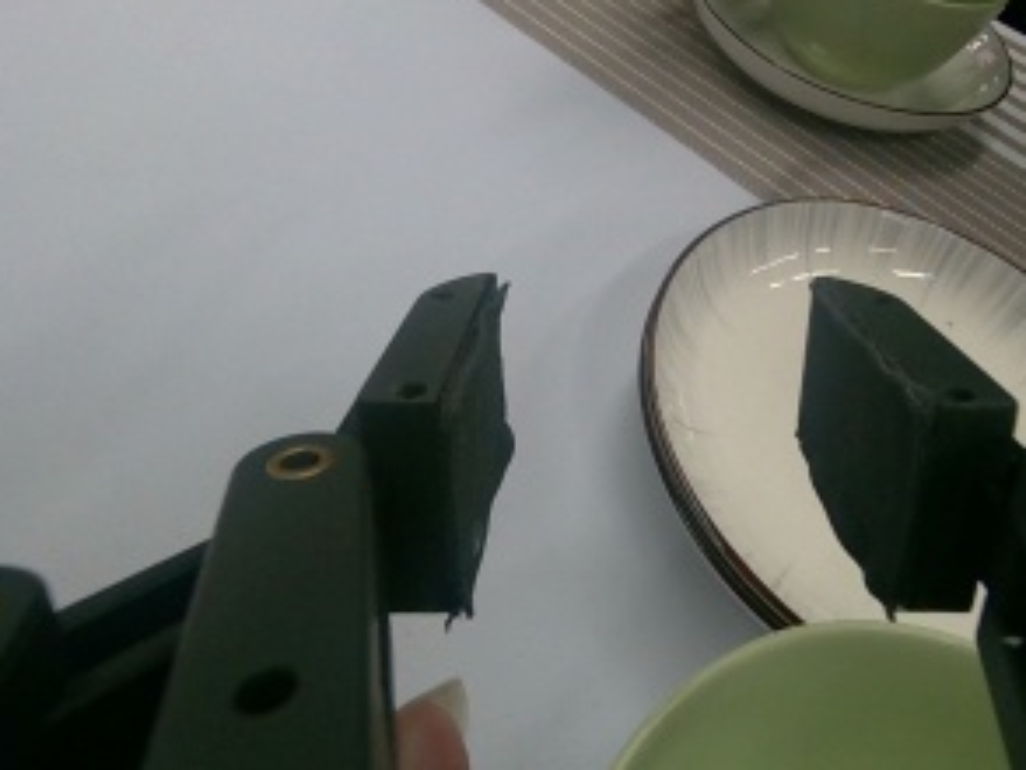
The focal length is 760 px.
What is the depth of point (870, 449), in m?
0.088
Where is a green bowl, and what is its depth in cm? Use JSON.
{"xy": [838, 694], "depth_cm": 13.9}
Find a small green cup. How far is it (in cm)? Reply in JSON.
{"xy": [870, 26], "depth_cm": 34.7}
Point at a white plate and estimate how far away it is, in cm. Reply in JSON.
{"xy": [726, 323], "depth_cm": 26.1}
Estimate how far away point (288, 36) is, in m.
0.333
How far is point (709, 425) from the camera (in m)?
0.237
